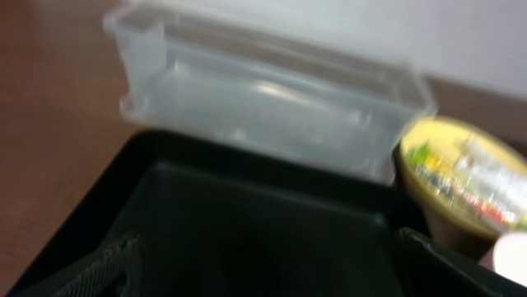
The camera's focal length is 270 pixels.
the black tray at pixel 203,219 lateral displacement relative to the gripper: 54 mm to the left.
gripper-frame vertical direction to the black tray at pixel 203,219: Down.
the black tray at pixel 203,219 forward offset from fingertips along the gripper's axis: 113 mm.
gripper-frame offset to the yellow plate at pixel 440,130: 251 mm to the right, then 72 mm down, then 284 mm forward.
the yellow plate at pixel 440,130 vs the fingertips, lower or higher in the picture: Higher.
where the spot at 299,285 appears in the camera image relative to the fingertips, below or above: Below.
